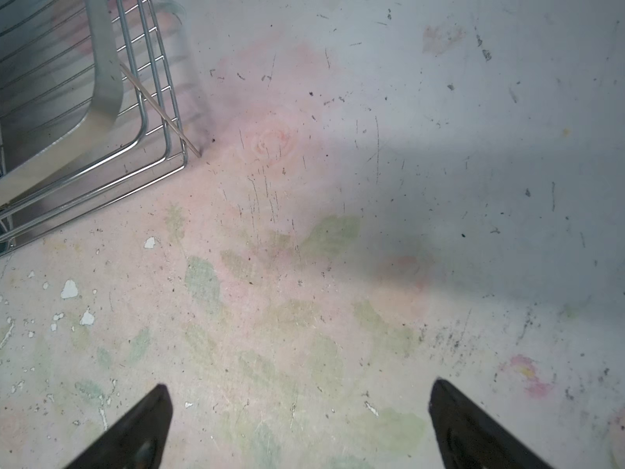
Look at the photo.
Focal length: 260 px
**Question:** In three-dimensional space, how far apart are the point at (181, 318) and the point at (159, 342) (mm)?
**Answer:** My estimate is 29 mm.

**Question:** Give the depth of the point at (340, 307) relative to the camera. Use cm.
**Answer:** Roughly 20.2 cm.

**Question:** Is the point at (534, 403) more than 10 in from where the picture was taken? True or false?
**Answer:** false

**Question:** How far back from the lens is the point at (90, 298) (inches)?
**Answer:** 9.5 in from the camera.

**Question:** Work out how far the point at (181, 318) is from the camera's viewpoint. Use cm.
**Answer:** About 22.3 cm.

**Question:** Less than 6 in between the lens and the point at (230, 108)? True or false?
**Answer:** false

